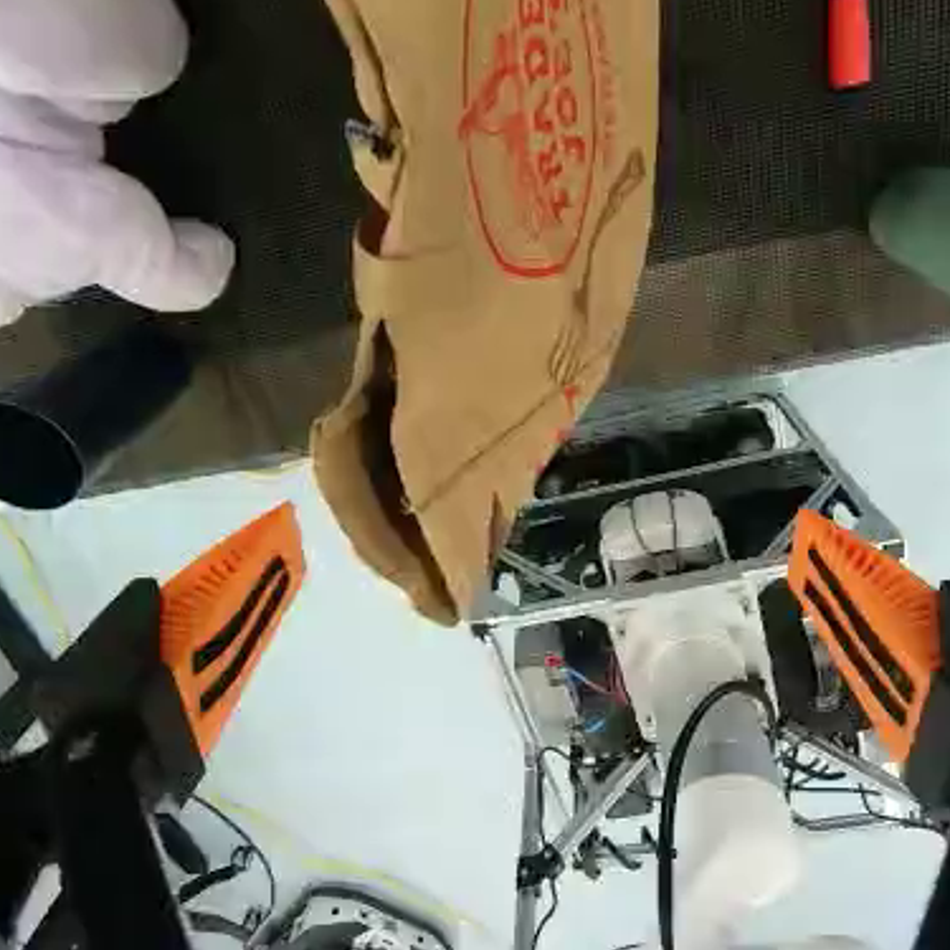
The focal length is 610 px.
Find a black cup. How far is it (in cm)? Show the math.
Location: (105, 393)
Edges: (56, 371), (104, 467)
Size in the image = √((104 − 56)² + (467 − 371)²) = 107 px
Physical size ≈ 8.0 cm
Depth = focal length × physical size / size in the image = 610 × 8.0 / 107 = 45.6 cm
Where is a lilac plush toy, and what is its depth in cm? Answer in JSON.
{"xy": [3, 39], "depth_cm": 31.1}
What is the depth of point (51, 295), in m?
0.425
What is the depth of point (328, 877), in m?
1.966
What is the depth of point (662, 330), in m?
0.536
